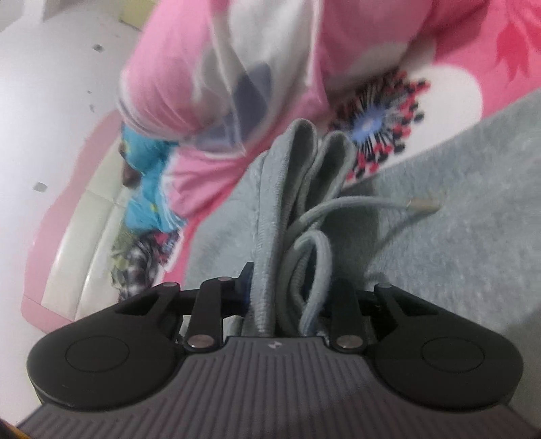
Tell me the distance between the cream headboard at x=85, y=230 and pixel x=114, y=179. (in millimetres) A rough figure will do. Return JSON. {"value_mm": 315}
Which object, the cream headboard at x=85, y=230 or pixel x=159, y=74, has more distance to the camera? Return JSON. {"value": "cream headboard at x=85, y=230"}
Need to know how much deeper pixel x=452, y=215 is than pixel x=304, y=357. (in millimetres) A rough figure will do. Return JSON. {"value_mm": 61}
Pick the nearer of pixel x=475, y=197 and pixel x=359, y=138. Return JSON. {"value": "pixel x=475, y=197"}
please estimate depth for pixel x=114, y=179
(in millimetres) A rough figure will do. Return JSON. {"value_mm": 1143}
Find the depth of pixel x=448, y=171. (in millimetres) A rough figure will do. Return JSON. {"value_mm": 122}
How far are pixel x=359, y=138 and pixel x=304, y=357 from each other (millimetres)? A rough figure will do. Return JSON. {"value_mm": 219}
